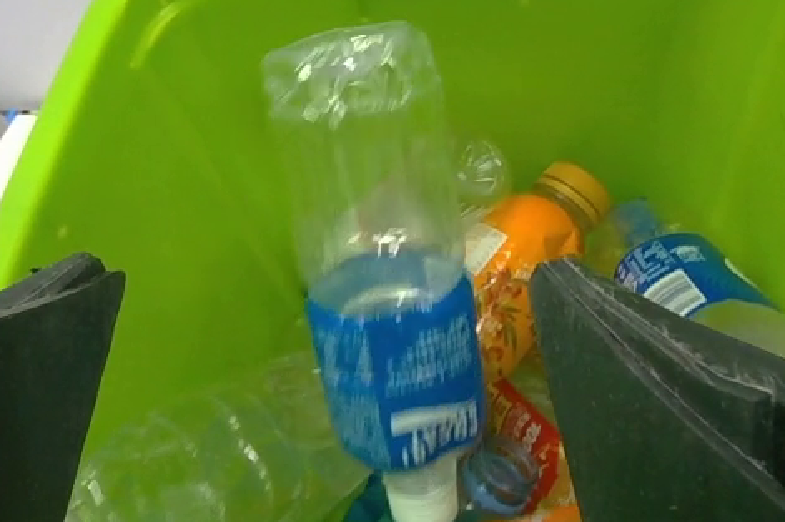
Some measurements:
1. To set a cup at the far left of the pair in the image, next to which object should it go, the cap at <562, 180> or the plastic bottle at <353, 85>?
the plastic bottle
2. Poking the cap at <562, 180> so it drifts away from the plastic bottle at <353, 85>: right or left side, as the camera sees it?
left
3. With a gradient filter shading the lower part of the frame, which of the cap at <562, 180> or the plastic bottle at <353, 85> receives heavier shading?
the cap
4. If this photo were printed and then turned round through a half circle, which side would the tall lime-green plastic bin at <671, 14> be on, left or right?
left
